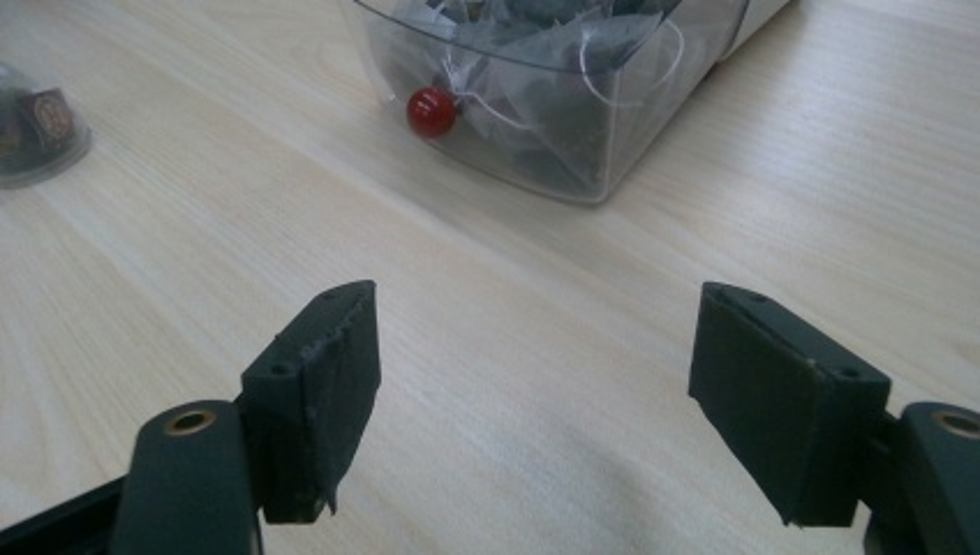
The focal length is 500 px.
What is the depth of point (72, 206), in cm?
19.4
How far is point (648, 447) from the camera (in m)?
0.134
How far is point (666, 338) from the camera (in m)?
0.154
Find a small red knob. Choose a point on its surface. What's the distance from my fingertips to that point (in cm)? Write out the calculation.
Where the fingertips would meet: pixel (528, 306), depth ≈ 11.2 cm
Small red knob: pixel (431, 109), depth ≈ 17.0 cm
Forward = object depth - fingertip depth = 17.0 - 11.2 = 5.8 cm
Right of the fingertips ≈ -2.8 cm
Down from the fingertips ≈ -6.3 cm
Total distance = √(forward² + right² + down²) = √(5.8² + (-2.8)² + (-6.3)²) = 9.0 cm
